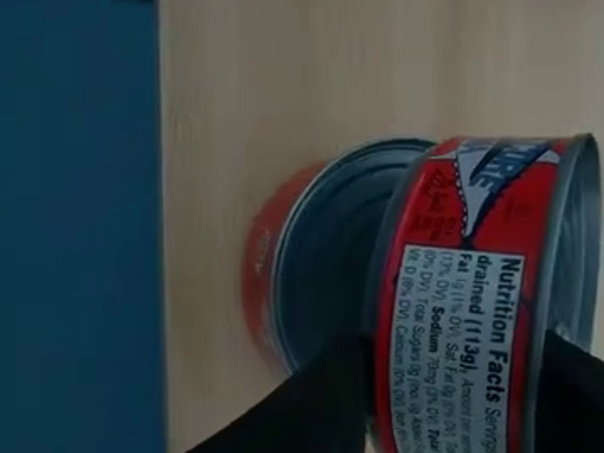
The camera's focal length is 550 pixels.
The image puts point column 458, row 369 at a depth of 8.7 centimetres.
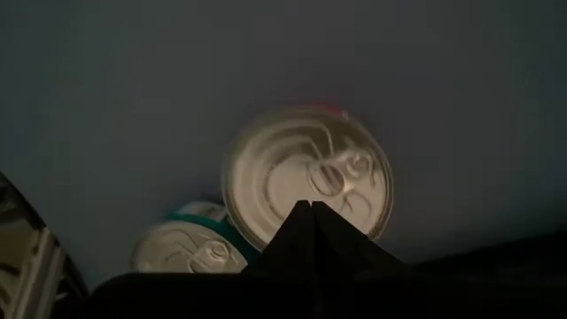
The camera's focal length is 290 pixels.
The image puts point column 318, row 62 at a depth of 16.0 centimetres.
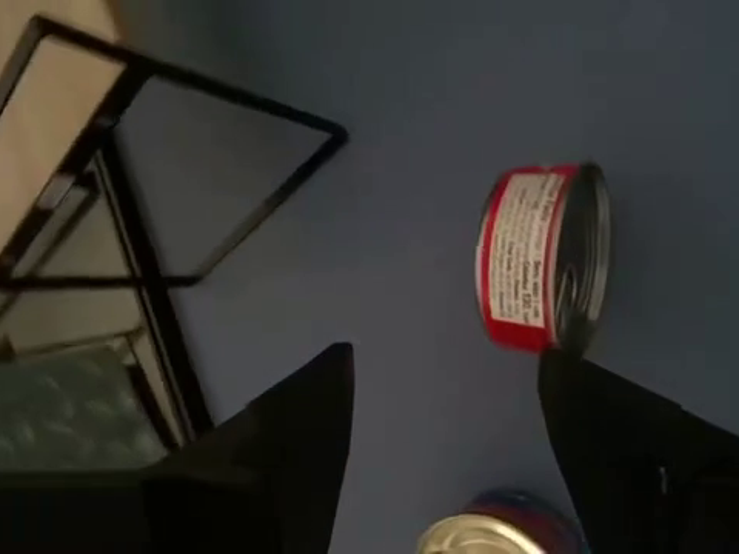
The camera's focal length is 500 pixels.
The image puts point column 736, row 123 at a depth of 21.6 centimetres.
